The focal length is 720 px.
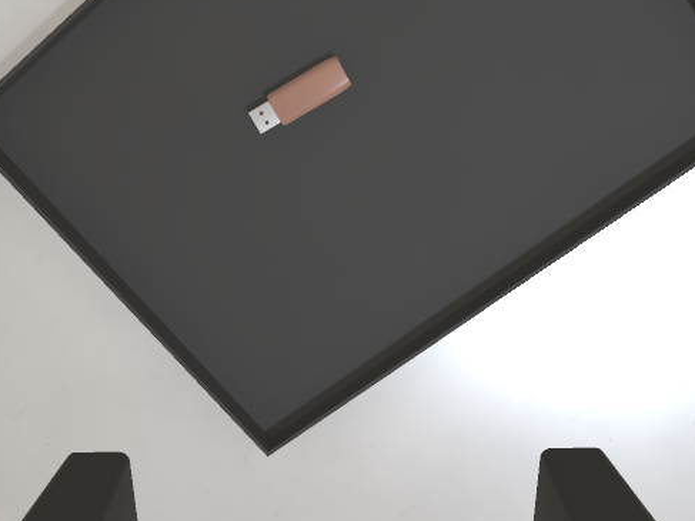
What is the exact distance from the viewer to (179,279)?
38.8 cm

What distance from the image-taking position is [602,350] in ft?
1.33

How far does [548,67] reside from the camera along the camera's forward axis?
0.35 metres

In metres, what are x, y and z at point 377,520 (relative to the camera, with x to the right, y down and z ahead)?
(0.019, 0.161, 0.444)

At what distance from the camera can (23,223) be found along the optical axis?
1.249 feet

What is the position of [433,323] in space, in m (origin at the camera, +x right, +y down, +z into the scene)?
(0.047, 0.035, 0.397)

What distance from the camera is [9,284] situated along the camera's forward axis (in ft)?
1.29

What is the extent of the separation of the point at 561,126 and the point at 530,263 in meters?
0.07

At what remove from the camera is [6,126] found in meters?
0.36

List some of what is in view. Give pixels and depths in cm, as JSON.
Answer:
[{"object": "plug", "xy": [301, 94], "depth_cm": 34.8}, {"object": "tray", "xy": [380, 180], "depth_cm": 37.1}]

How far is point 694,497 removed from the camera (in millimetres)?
439

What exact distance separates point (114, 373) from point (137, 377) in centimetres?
1.3

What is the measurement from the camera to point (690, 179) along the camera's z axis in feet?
1.23

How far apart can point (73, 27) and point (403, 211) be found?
0.19 meters
